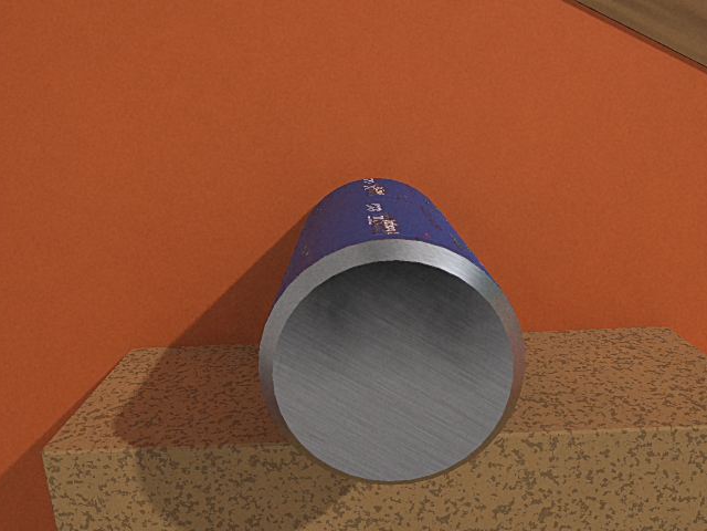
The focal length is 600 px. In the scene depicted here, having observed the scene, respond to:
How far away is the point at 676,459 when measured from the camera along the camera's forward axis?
0.193 meters

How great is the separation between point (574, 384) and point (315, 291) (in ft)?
0.419

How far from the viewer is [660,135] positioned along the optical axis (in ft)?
0.819

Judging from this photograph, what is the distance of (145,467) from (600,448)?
146 mm

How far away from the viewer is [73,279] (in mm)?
266

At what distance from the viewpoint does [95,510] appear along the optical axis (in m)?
0.198

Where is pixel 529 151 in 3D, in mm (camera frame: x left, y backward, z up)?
(-73, -251, 48)

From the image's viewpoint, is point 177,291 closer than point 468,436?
No

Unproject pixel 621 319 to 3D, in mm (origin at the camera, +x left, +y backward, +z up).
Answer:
(-121, -271, -24)

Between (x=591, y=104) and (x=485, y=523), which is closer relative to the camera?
(x=485, y=523)

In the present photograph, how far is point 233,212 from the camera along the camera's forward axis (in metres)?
0.258

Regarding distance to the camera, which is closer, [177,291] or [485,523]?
[485,523]

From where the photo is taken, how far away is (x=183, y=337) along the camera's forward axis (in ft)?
0.896

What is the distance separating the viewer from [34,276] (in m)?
0.265

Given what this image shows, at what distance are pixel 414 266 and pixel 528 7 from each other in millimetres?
152

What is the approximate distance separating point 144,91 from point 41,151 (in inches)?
2.01

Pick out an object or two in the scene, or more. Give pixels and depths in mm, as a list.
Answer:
- can (388,341): 143 mm

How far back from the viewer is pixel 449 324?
141 mm
